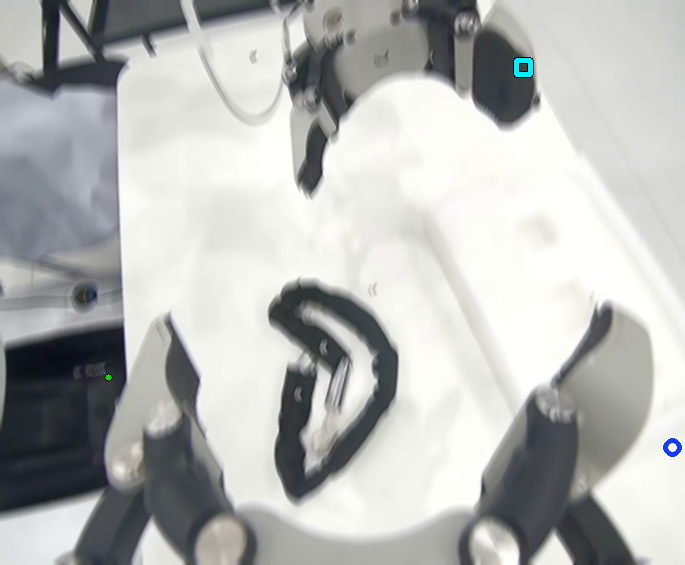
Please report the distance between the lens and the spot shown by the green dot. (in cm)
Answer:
75.0
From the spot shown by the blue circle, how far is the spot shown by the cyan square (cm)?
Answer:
41.1
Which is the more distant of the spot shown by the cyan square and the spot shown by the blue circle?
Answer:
spot shown by the blue circle
